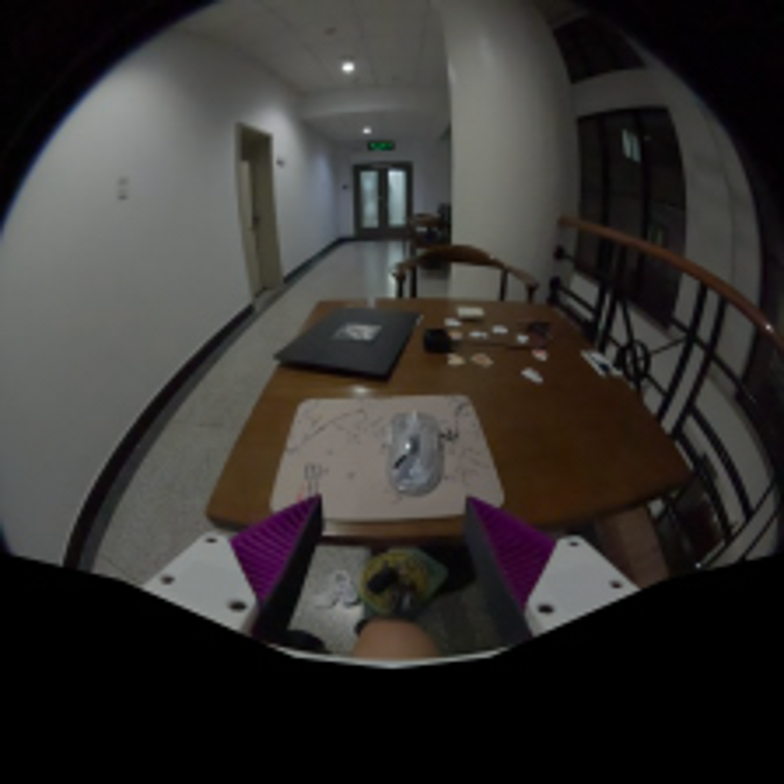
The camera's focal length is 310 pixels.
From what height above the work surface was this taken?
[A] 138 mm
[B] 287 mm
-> [B]
